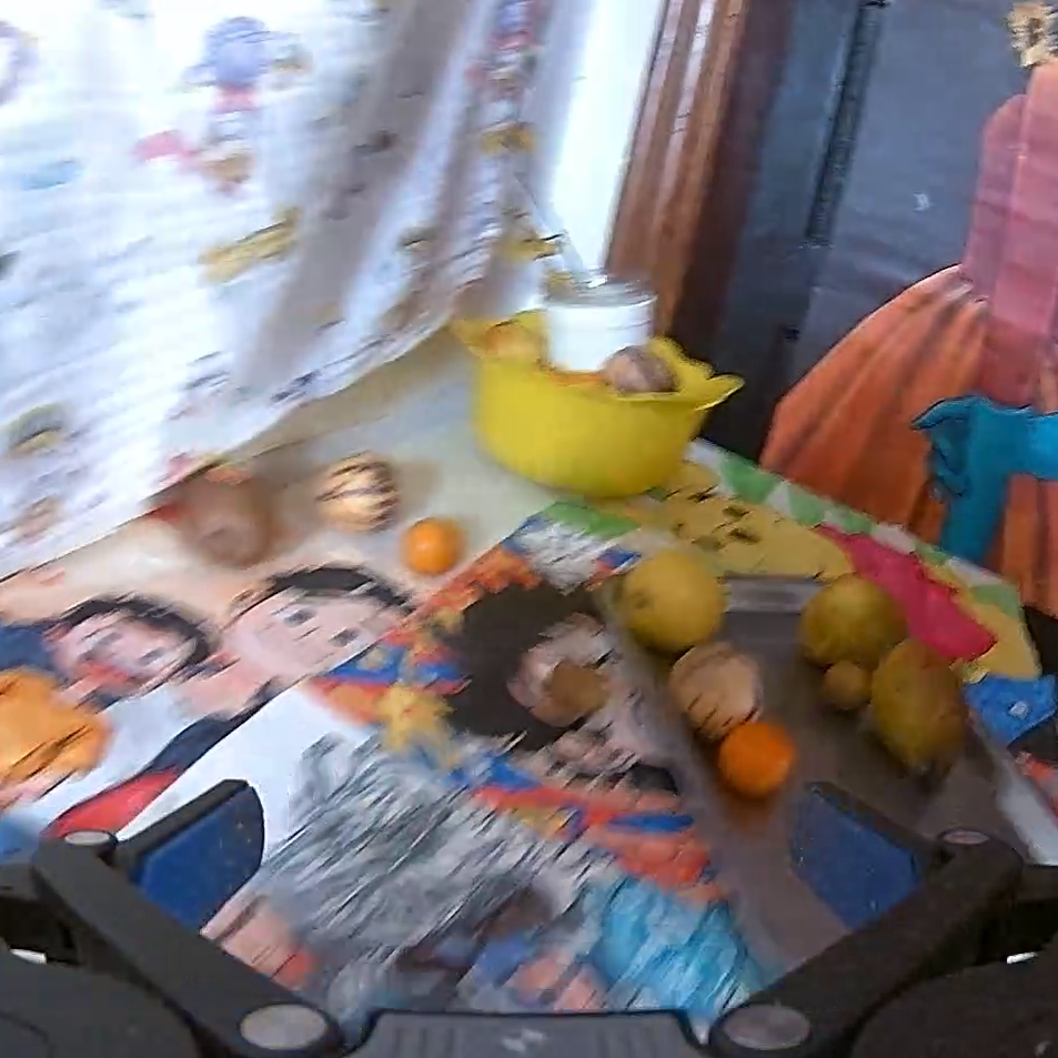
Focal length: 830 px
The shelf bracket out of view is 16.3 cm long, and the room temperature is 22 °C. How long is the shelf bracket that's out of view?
The shelf bracket is 16.3 cm long.
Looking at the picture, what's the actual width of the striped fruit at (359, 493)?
The striped fruit at (359, 493): about 0.050m.
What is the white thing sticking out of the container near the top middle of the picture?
It looks like a white cylindrical tub or jar.
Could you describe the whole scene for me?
A surface covered with bright cartoon pictures holds several round yellow, orange and brown items, some of them on a grayish tray to the right. A yellow container stands at the back beside a light patterned curtain, and a picture of a figure in a pink and orange outfit is on the right. The dark arms of a gripper show along the bottom, and the image is blurred by motion.
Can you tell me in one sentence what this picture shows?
A gripper with blue pads reaches over a colorful, cartoon-printed surface scattered with fruit-like round objects, with a yellow container near a curtain.
